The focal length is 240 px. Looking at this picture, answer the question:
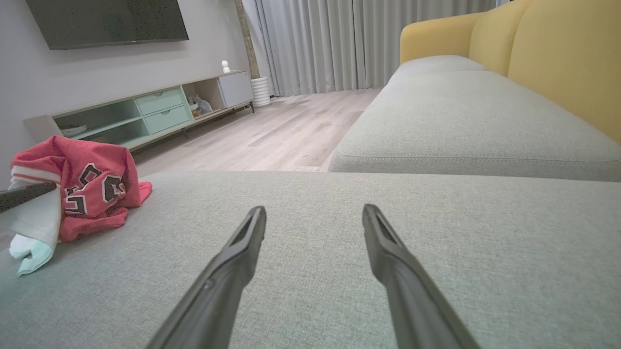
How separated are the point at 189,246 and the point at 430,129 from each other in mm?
515

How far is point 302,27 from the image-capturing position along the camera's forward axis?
3.206 metres

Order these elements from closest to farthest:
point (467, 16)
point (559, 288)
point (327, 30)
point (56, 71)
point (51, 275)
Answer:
point (559, 288), point (51, 275), point (56, 71), point (467, 16), point (327, 30)

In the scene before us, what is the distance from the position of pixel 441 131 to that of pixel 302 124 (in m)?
1.727

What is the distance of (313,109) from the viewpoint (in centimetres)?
260.4

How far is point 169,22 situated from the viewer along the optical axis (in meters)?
2.138

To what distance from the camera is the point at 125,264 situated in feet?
0.809

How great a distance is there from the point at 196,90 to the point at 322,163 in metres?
2.020

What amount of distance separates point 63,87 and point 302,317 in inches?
93.95

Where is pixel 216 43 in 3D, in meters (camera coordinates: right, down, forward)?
(-1.099, -1.754, 2.748)

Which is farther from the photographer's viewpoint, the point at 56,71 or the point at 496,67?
the point at 56,71

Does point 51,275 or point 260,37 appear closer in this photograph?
point 51,275

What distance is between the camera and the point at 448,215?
0.772 feet

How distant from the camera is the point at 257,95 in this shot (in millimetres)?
3108

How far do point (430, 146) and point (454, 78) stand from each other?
2.385ft

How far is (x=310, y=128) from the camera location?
1.971 meters

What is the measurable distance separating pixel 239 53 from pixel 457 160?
133.46 inches

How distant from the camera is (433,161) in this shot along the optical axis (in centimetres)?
46.8

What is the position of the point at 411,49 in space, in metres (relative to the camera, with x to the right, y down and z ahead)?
(0.959, -1.380, 2.250)

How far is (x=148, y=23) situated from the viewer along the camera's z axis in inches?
77.70

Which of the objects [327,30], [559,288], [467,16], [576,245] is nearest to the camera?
[559,288]

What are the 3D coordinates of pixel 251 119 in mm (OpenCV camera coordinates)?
(-657, -826, 2640)

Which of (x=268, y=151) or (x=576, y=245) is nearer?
(x=576, y=245)
